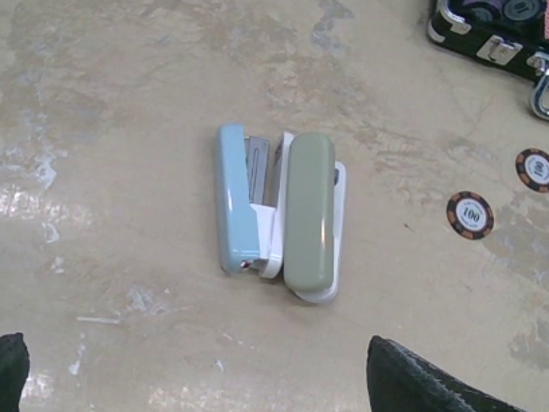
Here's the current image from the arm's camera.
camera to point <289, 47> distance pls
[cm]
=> About 47.8 cm
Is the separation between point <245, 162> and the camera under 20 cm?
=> No
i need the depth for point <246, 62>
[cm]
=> About 46.0 cm
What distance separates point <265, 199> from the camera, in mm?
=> About 386 mm
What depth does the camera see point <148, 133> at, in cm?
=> About 41.0 cm
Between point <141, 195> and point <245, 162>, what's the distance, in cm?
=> About 7.4 cm
